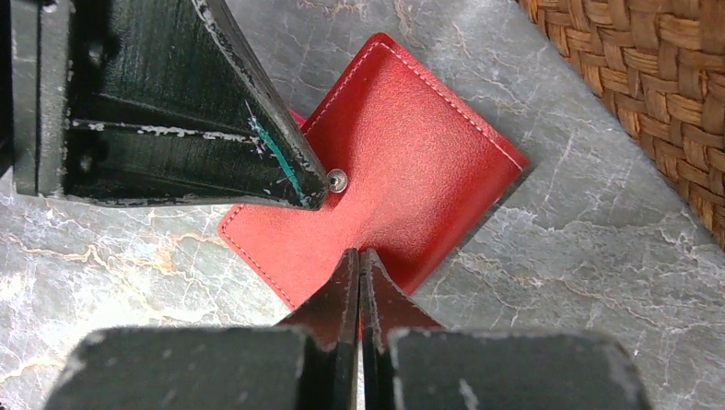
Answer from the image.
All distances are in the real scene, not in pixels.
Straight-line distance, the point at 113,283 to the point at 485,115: 0.195 m.
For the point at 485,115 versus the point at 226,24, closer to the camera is the point at 226,24.
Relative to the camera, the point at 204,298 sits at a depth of 0.186 m.
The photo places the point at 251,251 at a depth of 0.167 m.
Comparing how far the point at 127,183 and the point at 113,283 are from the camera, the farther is the point at 113,283.
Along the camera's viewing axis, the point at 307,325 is 0.078 m out.
